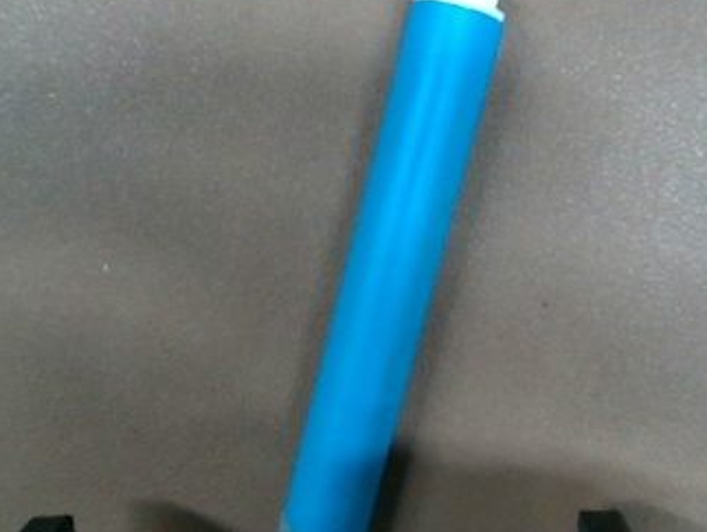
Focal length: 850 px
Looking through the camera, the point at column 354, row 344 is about 14.0 centimetres away.
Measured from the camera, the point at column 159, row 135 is 15.2 centimetres away.
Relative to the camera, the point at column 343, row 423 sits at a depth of 14.2 centimetres.
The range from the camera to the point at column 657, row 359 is 14.6 centimetres.
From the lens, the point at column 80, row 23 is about 15.1 centimetres away.
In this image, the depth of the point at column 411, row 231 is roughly 13.6 centimetres.
